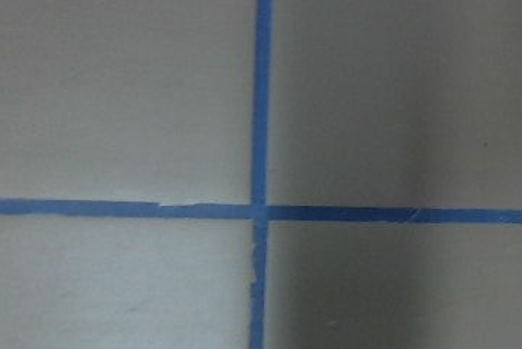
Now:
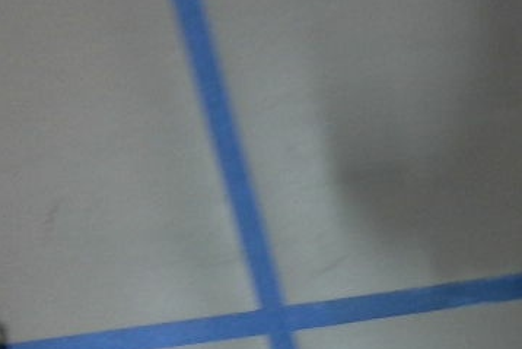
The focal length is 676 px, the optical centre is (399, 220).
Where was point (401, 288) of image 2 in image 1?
out of view
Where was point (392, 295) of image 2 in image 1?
out of view
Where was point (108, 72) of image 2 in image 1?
out of view
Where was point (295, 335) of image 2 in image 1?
out of view
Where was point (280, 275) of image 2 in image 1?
out of view
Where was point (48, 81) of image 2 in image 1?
out of view
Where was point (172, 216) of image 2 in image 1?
out of view
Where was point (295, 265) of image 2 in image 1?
out of view
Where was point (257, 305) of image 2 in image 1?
out of view
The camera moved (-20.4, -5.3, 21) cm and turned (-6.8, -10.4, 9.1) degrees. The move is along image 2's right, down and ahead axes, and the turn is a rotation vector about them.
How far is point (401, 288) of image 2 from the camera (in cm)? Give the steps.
Same point in image 1: out of view, so can't triangulate
Depth ≈ 24.9 cm
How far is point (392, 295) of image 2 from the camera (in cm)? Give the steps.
Same point in image 1: out of view, so can't triangulate
Depth ≈ 24.9 cm
